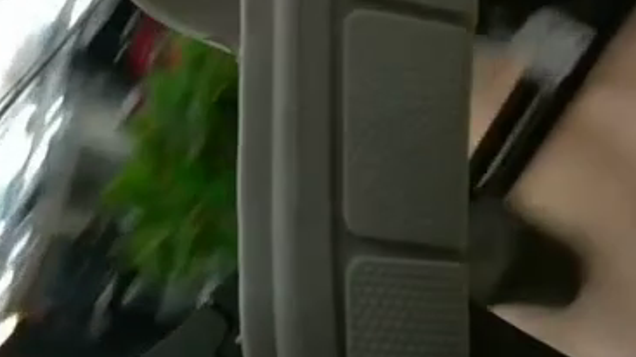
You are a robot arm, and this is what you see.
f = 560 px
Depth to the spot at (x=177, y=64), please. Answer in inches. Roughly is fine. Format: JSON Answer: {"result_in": 16}
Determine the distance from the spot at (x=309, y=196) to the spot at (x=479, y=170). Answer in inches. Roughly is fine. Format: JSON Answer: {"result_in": 26}
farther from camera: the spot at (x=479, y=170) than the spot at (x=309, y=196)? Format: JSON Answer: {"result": true}
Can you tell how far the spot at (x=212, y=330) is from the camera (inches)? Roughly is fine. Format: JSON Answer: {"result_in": 3}
